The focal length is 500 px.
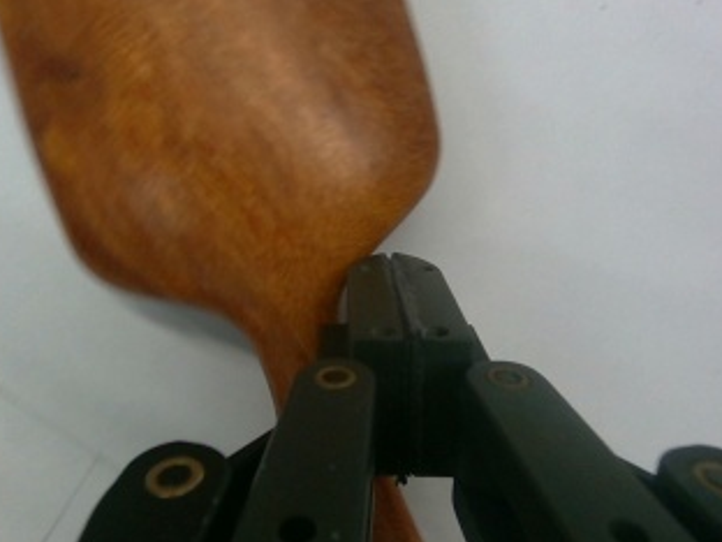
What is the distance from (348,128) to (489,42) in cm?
6.0

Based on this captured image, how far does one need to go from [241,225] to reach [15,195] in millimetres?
77

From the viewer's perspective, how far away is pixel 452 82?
0.455 feet

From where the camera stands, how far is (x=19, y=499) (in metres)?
0.124

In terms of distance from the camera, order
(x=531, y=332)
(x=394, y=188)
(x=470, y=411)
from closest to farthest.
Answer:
(x=470, y=411) < (x=394, y=188) < (x=531, y=332)

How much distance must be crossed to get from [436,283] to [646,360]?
7.1cm

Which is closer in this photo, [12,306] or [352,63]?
[352,63]

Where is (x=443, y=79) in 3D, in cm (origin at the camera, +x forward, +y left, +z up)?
(13.9, -2.2, 5.2)

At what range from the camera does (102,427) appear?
126 mm

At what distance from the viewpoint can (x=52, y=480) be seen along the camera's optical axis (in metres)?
0.124

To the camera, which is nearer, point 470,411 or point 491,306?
point 470,411

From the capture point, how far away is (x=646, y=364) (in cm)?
12.9

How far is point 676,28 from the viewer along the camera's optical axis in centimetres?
14.1

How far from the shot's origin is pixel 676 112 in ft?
0.451

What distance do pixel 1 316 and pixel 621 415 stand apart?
0.162 metres

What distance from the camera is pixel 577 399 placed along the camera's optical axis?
127 millimetres

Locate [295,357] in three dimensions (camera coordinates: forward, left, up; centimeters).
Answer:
(10.0, 1.3, -1.7)

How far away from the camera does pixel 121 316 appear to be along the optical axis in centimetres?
13.0

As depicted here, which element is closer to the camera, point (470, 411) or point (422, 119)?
point (470, 411)

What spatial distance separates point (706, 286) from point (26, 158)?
0.607 feet

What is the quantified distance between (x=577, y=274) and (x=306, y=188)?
0.074 metres

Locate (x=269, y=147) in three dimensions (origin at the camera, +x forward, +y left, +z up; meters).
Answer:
(0.106, 0.019, 0.026)

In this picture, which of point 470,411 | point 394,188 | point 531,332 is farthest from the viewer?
point 531,332
